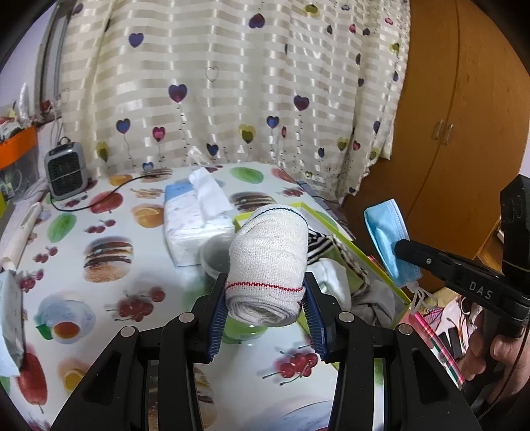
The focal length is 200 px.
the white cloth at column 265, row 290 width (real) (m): 0.041
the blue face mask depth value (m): 0.169
